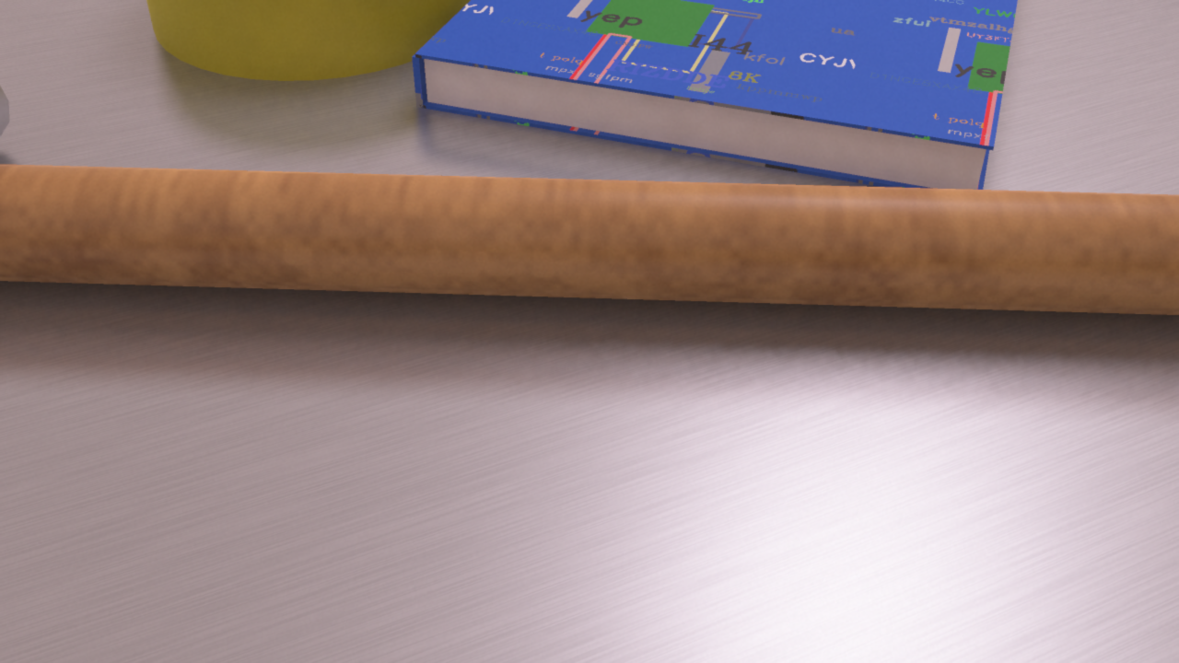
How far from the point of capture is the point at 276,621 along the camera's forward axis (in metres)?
0.19

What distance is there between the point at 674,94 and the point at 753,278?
0.08 meters

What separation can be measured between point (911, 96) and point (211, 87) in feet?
0.62

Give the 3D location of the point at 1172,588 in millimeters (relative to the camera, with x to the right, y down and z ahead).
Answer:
(96, 42, 199)

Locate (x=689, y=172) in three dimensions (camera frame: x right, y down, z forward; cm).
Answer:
(2.5, -4.0, 30.3)

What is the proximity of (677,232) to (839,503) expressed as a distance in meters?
0.06

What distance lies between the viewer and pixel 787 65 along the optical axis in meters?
0.32

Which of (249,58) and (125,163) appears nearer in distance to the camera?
(125,163)

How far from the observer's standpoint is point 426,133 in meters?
0.32

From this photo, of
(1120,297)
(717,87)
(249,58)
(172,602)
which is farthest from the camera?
(249,58)

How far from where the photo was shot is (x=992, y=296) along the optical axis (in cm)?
24.6

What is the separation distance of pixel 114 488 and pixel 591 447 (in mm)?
86

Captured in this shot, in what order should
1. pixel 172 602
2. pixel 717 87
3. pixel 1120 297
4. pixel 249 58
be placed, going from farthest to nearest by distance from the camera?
pixel 249 58 → pixel 717 87 → pixel 1120 297 → pixel 172 602

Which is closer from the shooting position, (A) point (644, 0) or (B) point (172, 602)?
(B) point (172, 602)

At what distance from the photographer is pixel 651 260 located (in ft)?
0.80

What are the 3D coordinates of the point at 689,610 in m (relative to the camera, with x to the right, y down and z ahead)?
(0.016, 0.045, 0.196)

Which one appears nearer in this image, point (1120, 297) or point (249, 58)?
point (1120, 297)

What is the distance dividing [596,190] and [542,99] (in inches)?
3.05

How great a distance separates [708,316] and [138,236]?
0.388 feet

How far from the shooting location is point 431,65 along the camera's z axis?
323 mm

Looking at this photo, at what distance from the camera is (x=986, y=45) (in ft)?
1.07

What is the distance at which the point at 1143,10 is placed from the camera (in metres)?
0.38

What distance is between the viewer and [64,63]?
1.146 feet
